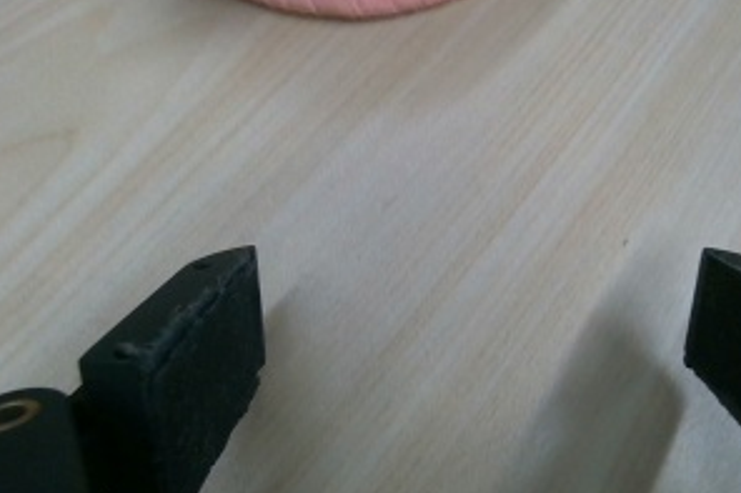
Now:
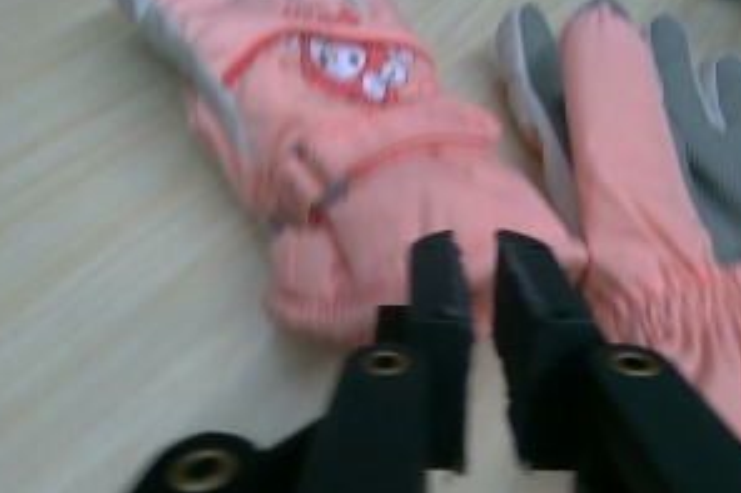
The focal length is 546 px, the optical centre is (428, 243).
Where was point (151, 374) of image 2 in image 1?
[13, 39]
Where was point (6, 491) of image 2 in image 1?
out of view
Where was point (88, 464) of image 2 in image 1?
out of view
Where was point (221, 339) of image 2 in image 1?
[104, 4]
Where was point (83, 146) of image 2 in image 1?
out of view
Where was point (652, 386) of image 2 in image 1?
on the gripper
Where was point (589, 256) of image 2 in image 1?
out of view
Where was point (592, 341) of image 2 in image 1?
on the gripper
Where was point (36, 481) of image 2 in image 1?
out of view
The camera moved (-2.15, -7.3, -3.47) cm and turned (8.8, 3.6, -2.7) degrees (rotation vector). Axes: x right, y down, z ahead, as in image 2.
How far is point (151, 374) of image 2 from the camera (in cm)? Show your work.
Same point in image 1: (13, 39)
Lens distortion: small
Corrected for the turn = (13, 39) rotated by (-8.8, -3.6, 2.7) degrees = (-14, 103)
Parallax in y = 103 - 374 = -271 px
Pixels from centre = 103 - 243 = -140 px
Depth = (focal length × move down - pixels from centre × move ahead) / parallax = (546 × (-7.3) - (-140) × (-3.47)) / (-271) = (-3985.8 - 485.8) / (-271) = -4471.6 / (-271) = 16.5 cm
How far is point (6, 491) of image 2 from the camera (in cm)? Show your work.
Same point in image 1: out of view, so can't triangulate
Depth ≈ 14.3 cm
